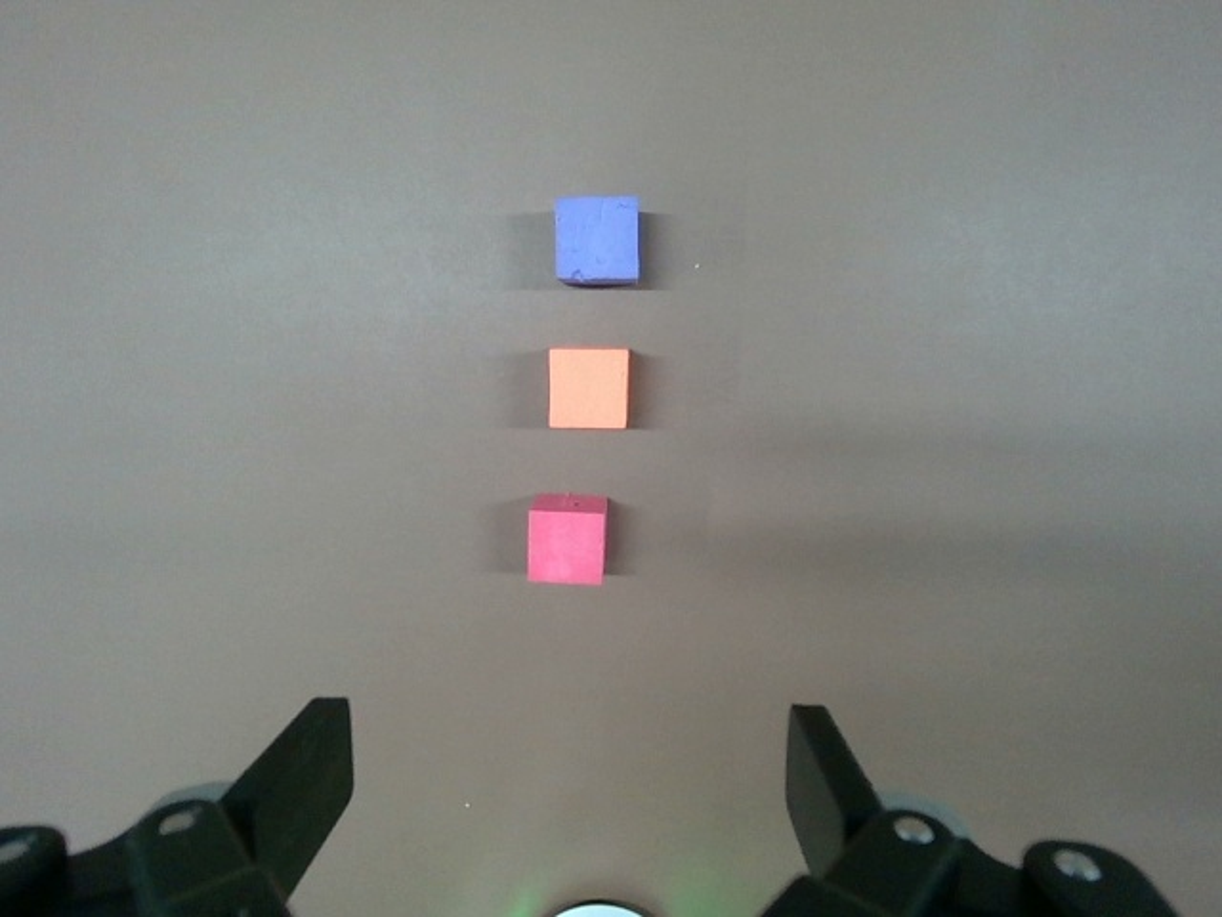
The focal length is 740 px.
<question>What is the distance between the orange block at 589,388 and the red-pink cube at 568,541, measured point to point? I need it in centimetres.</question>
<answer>12.3 cm.</answer>
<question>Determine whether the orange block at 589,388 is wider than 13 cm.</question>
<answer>Nope.</answer>
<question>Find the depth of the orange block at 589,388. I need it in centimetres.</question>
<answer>56.6 cm.</answer>
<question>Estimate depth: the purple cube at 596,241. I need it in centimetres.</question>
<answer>54.9 cm.</answer>
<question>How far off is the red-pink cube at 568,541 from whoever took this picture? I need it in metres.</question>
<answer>0.591 m.</answer>
